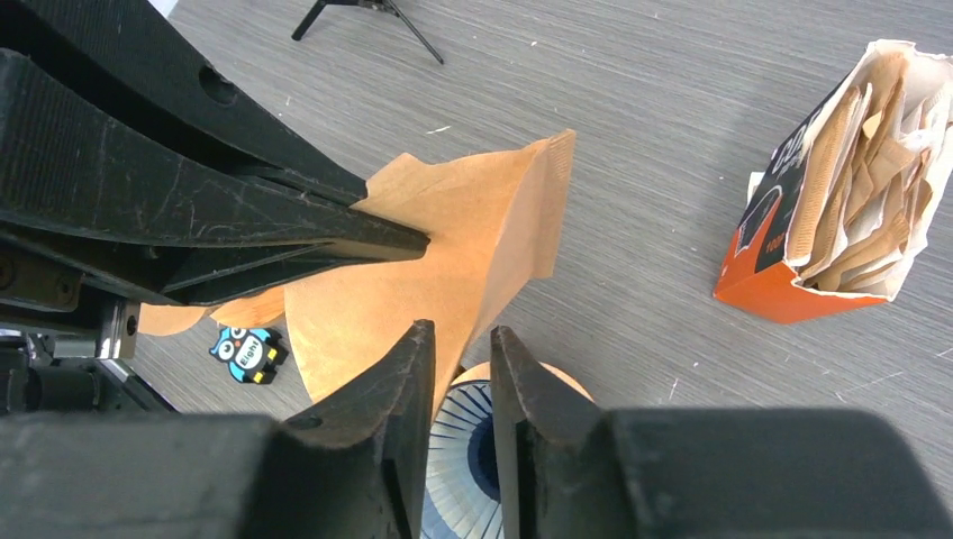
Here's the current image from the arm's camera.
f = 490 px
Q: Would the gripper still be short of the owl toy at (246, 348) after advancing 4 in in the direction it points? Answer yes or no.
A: yes
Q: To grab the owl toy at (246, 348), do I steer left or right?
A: left
